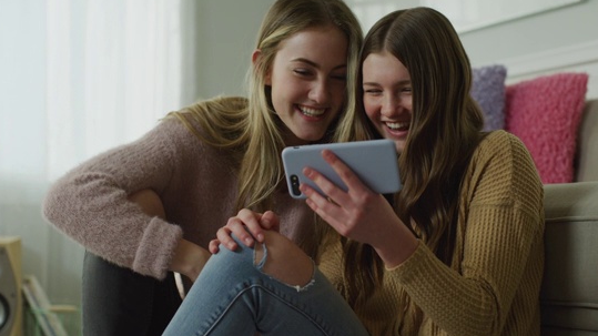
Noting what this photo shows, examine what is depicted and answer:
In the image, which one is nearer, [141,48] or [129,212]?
[129,212]

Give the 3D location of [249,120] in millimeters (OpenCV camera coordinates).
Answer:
(-103, -99, 1523)

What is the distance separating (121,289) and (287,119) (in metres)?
0.45

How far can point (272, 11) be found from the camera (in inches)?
59.1

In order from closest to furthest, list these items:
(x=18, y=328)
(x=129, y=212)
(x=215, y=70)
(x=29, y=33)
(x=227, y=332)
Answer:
1. (x=227, y=332)
2. (x=129, y=212)
3. (x=18, y=328)
4. (x=29, y=33)
5. (x=215, y=70)

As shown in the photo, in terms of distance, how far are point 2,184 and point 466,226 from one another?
7.19ft

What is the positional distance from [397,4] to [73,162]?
1.45 m

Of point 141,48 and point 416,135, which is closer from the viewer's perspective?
point 416,135

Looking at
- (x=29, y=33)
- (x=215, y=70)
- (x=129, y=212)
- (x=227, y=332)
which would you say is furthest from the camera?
(x=215, y=70)

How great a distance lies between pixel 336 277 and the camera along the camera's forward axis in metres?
1.30

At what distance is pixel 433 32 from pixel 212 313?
541 mm

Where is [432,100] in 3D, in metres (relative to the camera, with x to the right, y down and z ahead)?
(0.21, -0.10, 1.13)

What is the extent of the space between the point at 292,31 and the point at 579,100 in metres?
0.89

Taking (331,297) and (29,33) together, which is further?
(29,33)

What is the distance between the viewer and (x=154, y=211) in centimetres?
143

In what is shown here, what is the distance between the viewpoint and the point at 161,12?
3182 millimetres

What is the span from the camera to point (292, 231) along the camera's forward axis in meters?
1.49

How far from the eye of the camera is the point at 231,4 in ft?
11.2

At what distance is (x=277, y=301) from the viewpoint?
105 cm

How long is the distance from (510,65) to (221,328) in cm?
166

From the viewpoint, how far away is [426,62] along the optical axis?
1.14 metres

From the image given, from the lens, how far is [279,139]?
1458mm

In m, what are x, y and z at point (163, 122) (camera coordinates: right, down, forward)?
(-0.28, -0.09, 1.51)
